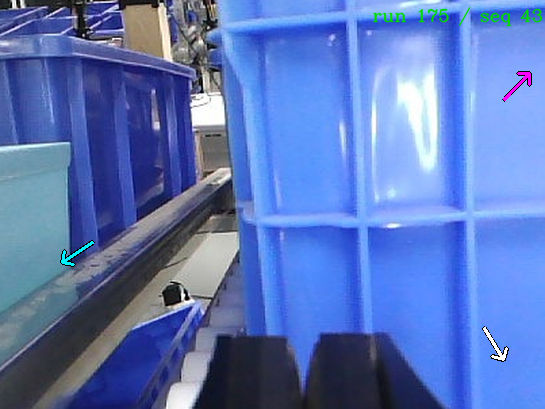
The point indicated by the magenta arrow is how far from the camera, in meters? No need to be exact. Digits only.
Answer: 0.20
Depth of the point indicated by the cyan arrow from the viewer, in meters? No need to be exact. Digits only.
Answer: 0.46
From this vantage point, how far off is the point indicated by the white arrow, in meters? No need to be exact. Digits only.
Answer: 0.22
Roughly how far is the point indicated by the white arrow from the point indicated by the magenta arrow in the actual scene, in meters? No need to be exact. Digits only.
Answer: 0.09
